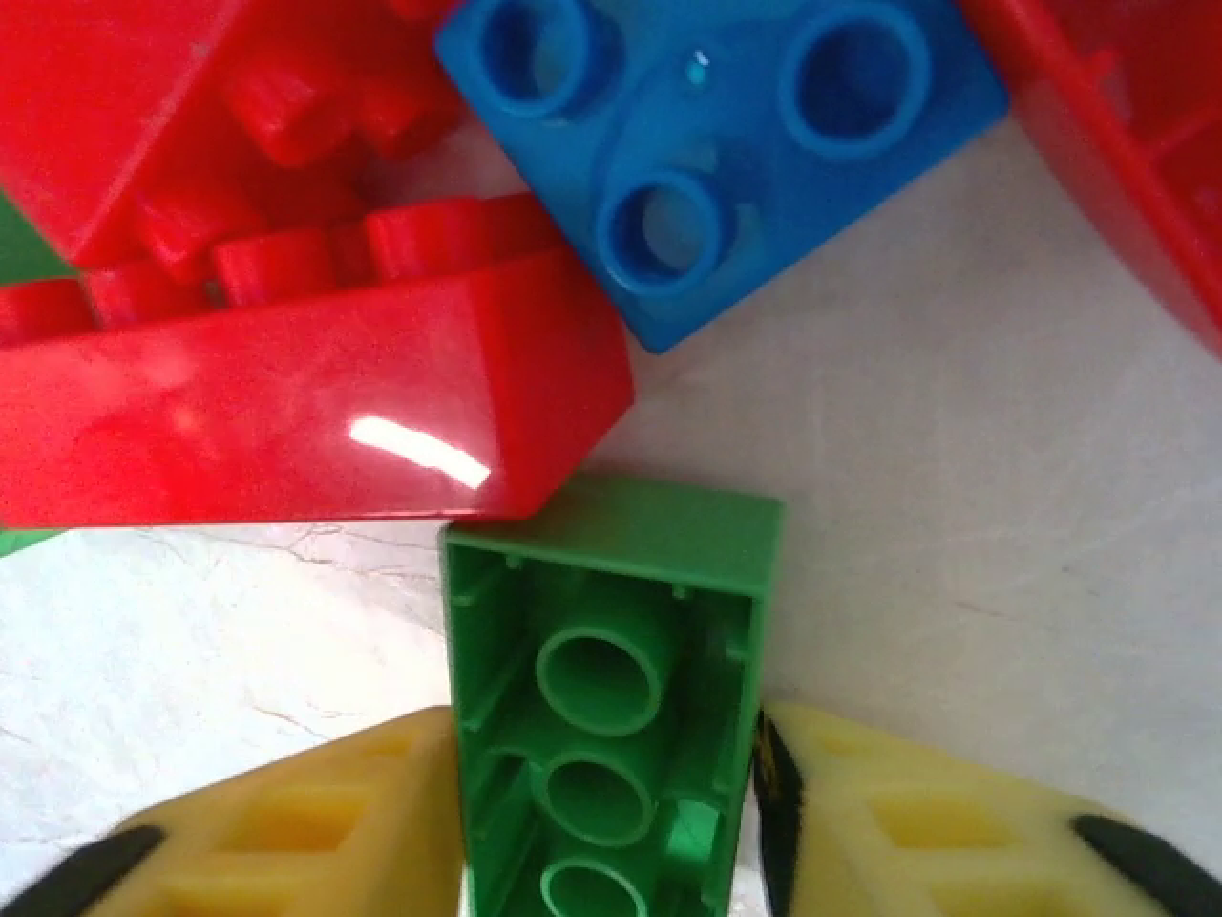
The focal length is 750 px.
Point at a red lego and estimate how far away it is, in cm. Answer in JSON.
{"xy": [413, 362], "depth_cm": 5.8}
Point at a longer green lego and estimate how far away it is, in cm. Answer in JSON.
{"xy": [608, 616], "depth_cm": 7.4}
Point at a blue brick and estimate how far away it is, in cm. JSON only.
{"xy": [701, 142], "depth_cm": 5.5}
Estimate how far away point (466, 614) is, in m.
0.078
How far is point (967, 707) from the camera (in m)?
0.087
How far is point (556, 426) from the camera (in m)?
0.066
